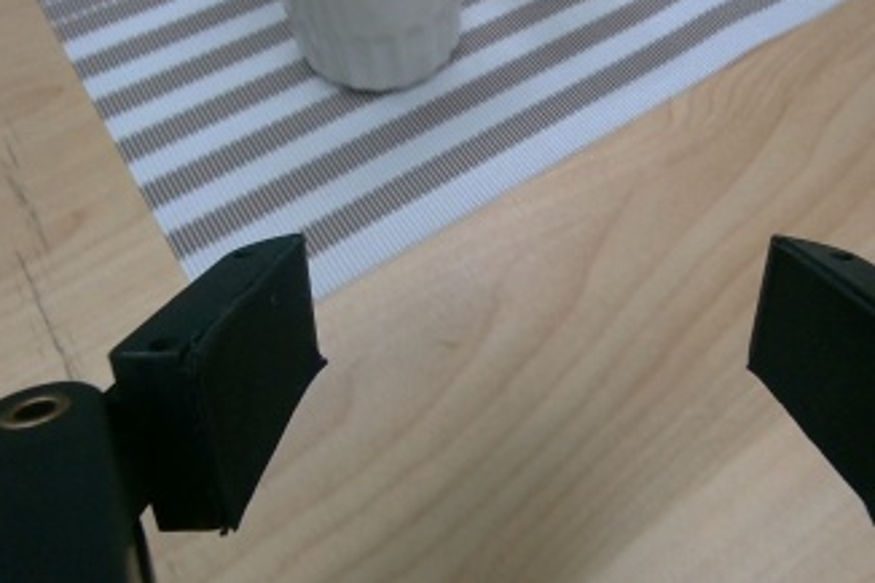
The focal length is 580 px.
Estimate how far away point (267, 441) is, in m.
0.09
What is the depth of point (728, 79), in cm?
22.9
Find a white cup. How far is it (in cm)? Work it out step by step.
Pixel: (374, 14)
Edge pixels: (291, 29), (457, 29)
Size in pixels = 457 - 291 = 166 px
Real size: about 5.9 cm
Depth = focal length * real size / size in pixels = 580 * 5.9 / 166 = 20.6 cm
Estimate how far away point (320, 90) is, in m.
0.22
